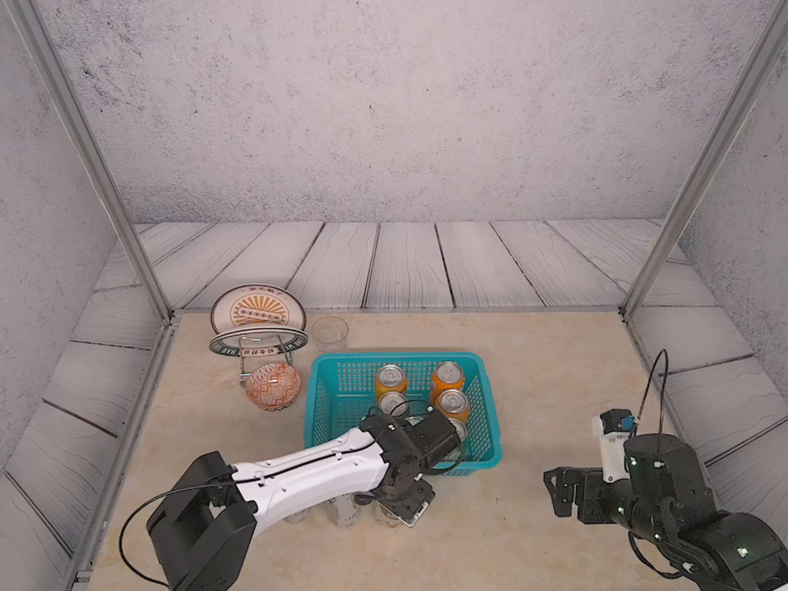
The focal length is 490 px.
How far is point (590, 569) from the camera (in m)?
0.838
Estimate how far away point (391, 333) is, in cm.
120.0
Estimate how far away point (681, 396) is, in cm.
108.7
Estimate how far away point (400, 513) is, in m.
0.735
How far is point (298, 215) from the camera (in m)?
1.062
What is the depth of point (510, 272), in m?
1.184
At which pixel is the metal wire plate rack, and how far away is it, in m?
(240, 346), 1.021 m
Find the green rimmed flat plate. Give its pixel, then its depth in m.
(249, 341), 1.009 m
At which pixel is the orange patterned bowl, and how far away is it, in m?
(273, 387), 1.075 m
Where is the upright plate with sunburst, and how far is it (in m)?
(248, 305), 1.031 m
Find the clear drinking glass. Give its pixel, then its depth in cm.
(330, 332), 113.5 cm
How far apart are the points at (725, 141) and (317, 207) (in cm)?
79.1
